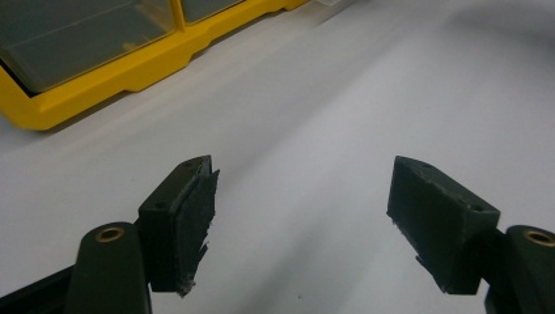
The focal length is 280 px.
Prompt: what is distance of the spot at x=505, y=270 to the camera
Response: That's 6.3 cm.

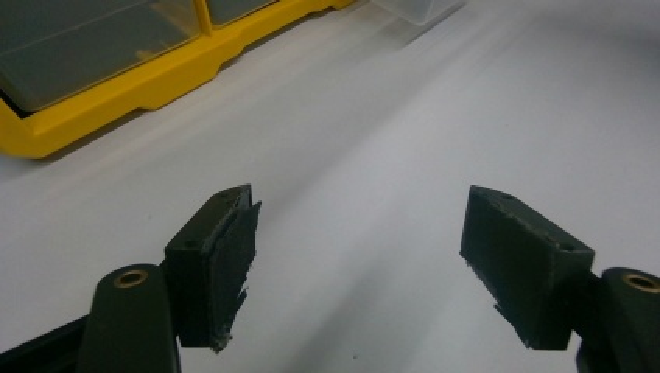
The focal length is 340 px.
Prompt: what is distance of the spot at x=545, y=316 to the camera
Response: That's 7.2 cm.

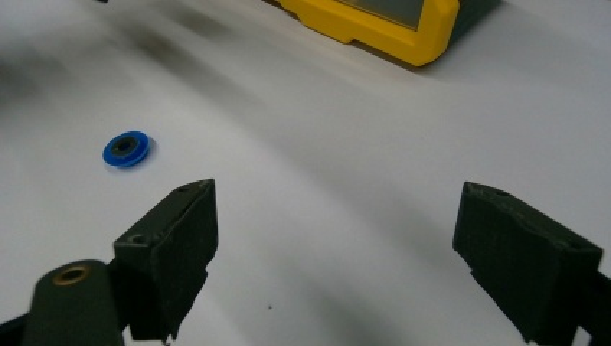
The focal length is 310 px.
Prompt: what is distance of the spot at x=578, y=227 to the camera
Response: That's 15.8 cm.

